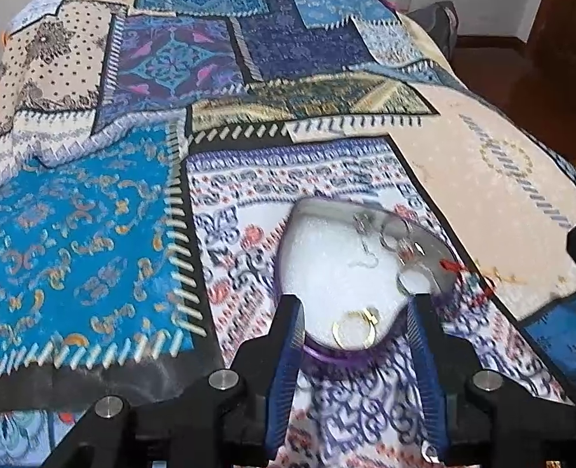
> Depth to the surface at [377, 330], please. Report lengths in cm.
17.2 cm
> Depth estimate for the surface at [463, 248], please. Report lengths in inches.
9.7 in
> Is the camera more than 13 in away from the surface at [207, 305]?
No
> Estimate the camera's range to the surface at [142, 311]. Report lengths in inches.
8.3 in
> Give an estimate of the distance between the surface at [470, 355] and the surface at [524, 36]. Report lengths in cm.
240.2 cm
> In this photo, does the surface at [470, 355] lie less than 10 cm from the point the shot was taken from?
Yes
